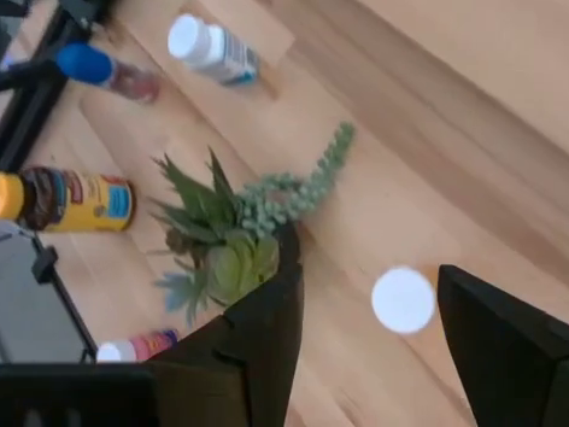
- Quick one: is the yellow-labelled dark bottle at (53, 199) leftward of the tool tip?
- yes
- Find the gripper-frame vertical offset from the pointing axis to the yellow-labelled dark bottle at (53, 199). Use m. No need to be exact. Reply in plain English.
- The TCP, moving up or down in the gripper's frame to center on the yellow-labelled dark bottle at (53, 199), needs to go 0.08 m down.
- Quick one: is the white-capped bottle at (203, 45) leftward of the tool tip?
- yes
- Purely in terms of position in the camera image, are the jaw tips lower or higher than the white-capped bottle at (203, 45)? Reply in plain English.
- The jaw tips are lower in the camera image.
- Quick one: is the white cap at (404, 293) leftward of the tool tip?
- no
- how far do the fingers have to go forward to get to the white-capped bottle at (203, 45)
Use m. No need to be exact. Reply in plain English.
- Ignoring sideways offset, the white-capped bottle at (203, 45) is ahead of the fingertips along the gripper's pointing direction by 0.30 m.
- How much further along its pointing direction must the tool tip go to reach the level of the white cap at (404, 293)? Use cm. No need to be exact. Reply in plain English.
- Measured along the approach axis, the fingertips are short of the white cap at (404, 293) by 14 cm.
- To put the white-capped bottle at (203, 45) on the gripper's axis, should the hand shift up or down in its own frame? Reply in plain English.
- In the gripper's frame, pointing straight at the white-capped bottle at (203, 45) requires the gripper to move up.
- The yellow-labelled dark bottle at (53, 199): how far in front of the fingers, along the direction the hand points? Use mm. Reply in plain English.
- Measured along the approach axis, the fingertips are short of the yellow-labelled dark bottle at (53, 199) by 294 mm.
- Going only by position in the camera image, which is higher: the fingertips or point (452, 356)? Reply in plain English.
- In the camera image, the fingertips appear higher than point (452, 356).
